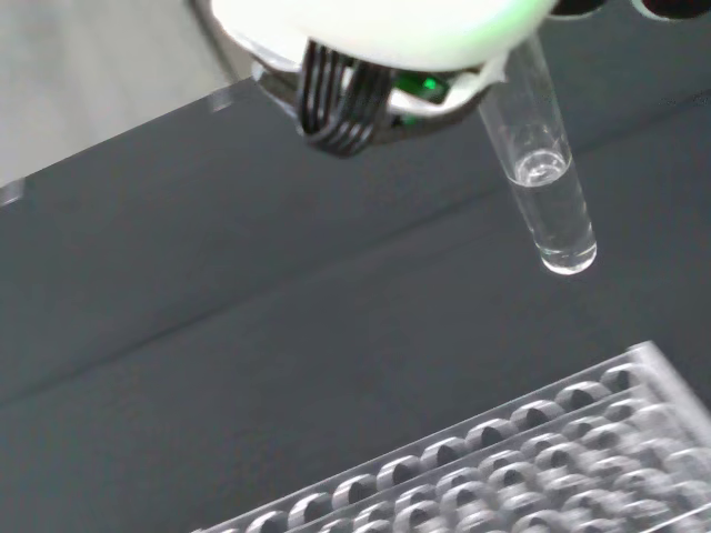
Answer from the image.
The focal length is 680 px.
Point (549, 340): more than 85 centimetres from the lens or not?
No.
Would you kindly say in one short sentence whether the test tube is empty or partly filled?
The test tube is partly filled with a clear liquid.
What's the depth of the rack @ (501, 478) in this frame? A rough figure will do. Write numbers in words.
Thirty-eight centimetres.
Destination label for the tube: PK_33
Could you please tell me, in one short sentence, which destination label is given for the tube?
The destination label for the tube is PK_33.
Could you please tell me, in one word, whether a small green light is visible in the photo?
Yes
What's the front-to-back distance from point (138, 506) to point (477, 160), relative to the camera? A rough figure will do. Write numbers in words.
Twelve centimetres.
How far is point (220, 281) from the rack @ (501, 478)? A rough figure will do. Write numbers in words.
Twenty-nine centimetres.
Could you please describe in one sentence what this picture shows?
A white gripper with black cables is near a clear tube containing liquid, above a dark surface with a clear rack full of round holes.
